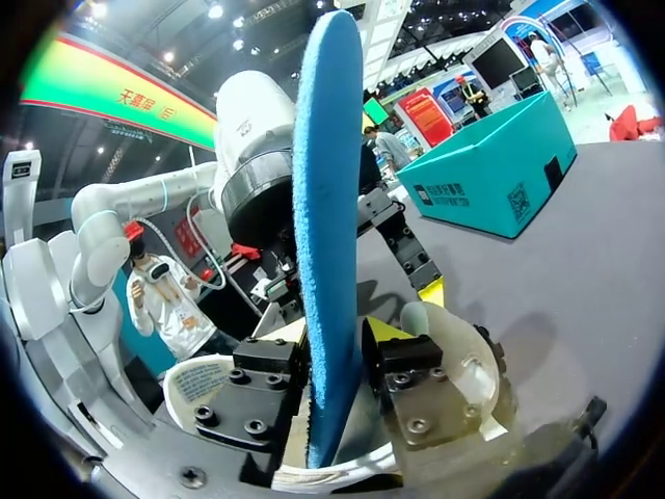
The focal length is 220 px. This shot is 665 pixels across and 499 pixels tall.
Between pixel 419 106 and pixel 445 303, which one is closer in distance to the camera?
pixel 445 303

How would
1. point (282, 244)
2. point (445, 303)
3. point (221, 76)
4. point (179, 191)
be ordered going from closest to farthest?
point (282, 244), point (445, 303), point (179, 191), point (221, 76)

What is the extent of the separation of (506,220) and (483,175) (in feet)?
0.238

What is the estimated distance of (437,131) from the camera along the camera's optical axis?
20.039 feet

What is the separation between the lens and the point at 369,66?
240.89 inches

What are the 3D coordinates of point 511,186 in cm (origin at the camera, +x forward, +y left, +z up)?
(21.7, -23.5, 7.1)

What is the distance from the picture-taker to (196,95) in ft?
13.495

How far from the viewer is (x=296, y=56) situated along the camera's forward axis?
4896 millimetres

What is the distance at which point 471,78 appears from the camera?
16.524ft

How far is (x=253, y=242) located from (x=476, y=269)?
274mm

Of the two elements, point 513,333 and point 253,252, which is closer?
point 513,333

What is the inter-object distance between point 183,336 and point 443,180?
140.9 cm

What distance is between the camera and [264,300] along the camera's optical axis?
77.85 inches

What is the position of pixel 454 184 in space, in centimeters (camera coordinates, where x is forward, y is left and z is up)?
(31.3, -19.4, 9.0)

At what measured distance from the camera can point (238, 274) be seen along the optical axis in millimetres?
1991

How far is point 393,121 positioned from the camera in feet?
22.694

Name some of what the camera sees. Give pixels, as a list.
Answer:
- insole (327,209)
- shoe (457,353)

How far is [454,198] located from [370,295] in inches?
9.32
